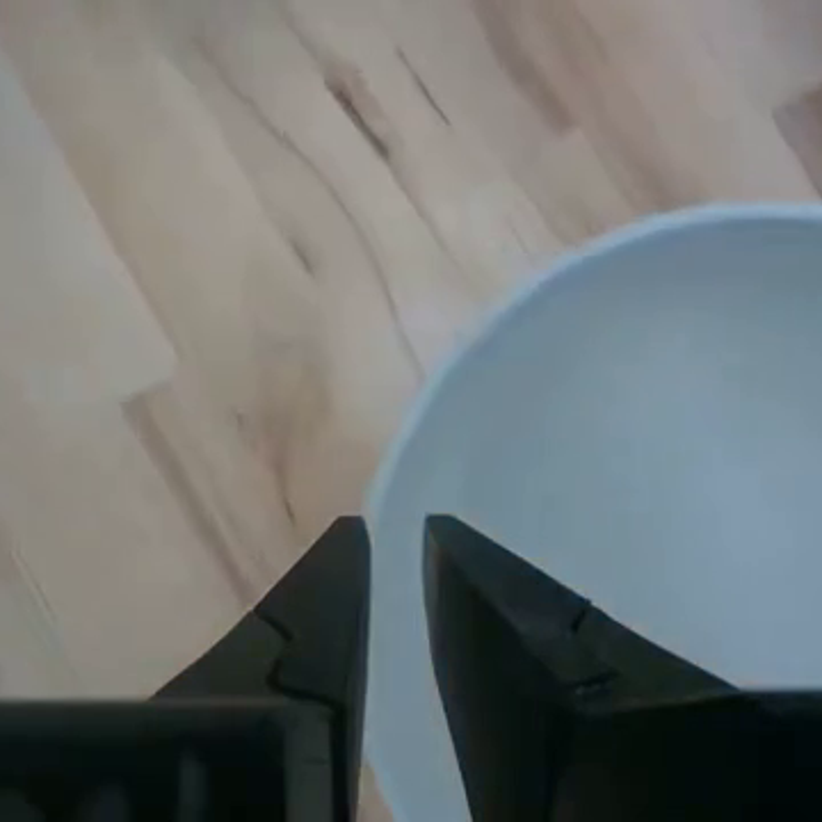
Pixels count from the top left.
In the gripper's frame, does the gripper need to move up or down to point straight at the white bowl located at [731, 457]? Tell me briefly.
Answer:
It's down in the gripper's frame.
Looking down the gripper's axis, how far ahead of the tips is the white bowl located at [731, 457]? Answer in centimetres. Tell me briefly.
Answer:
That'd be 8.0 centimetres.
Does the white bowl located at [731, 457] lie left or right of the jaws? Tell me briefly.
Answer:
Right, I think.
